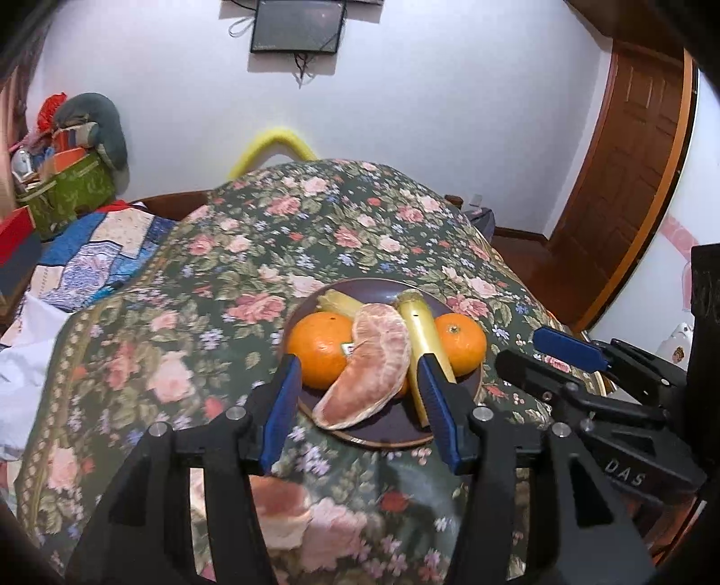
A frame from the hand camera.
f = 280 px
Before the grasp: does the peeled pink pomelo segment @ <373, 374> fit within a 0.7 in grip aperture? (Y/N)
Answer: N.
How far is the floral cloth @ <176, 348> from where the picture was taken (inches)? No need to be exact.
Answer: 8
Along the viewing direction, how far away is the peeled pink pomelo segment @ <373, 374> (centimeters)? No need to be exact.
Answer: 19
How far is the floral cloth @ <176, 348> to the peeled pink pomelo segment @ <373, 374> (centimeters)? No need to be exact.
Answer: 18
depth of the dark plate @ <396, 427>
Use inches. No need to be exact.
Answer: 8
